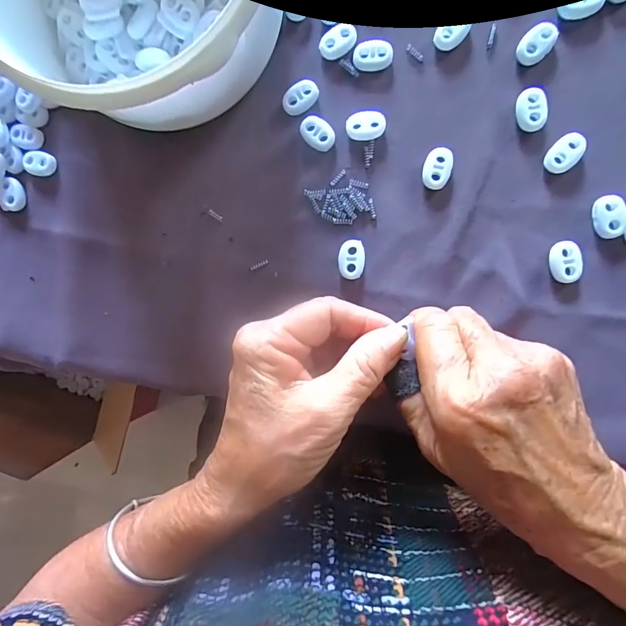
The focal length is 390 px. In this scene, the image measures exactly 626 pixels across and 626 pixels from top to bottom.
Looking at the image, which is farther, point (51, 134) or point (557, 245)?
point (51, 134)

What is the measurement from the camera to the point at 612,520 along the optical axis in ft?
0.522

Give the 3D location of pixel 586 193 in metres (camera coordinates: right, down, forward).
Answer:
(0.150, -0.066, 0.215)

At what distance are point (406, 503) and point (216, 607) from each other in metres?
0.118

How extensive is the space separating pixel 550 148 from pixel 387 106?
93mm

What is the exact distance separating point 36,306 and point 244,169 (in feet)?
0.546

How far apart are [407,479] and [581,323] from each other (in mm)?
141

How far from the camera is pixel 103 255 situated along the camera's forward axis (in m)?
0.257

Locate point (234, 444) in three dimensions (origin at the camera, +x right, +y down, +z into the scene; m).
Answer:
(-0.035, 0.059, 0.175)

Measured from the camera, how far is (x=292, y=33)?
23.4cm

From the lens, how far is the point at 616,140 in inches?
8.34

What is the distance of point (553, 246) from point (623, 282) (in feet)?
0.138

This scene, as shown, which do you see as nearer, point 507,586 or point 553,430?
point 553,430

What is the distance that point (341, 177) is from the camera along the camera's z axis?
0.234 m

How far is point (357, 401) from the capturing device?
0.579 ft

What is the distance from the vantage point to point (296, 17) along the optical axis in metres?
0.235

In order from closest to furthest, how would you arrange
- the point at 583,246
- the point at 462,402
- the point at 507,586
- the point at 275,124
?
1. the point at 462,402
2. the point at 507,586
3. the point at 583,246
4. the point at 275,124

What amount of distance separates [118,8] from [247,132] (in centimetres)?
9.0

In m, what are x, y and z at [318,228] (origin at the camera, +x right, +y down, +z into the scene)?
(0.003, -0.051, 0.238)

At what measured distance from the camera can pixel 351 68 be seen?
0.228 meters

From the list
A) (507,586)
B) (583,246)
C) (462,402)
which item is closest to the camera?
(462,402)

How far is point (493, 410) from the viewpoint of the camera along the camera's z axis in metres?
0.156
